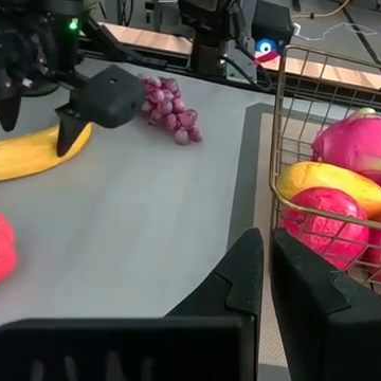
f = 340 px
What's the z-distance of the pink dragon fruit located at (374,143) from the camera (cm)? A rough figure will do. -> 34 centimeters
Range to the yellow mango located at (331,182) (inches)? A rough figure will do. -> 13 inches
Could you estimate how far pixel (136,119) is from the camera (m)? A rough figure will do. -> 0.48 meters
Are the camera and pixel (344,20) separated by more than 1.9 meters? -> Yes
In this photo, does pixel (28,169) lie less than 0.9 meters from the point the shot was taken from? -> Yes
